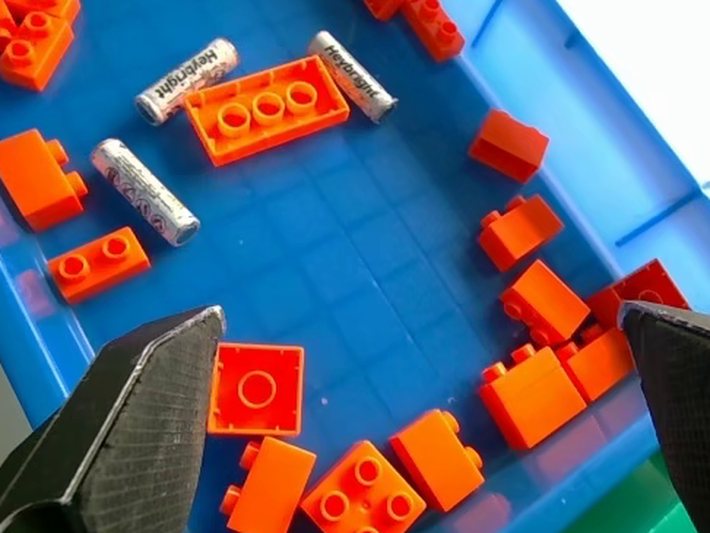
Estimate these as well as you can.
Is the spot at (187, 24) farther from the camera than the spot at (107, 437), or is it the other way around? spot at (187, 24)
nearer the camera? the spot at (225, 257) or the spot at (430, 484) spot at (430, 484)
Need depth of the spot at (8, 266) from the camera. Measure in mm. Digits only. 152
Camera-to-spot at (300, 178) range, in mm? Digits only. 234
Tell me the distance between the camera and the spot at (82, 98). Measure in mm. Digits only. 231
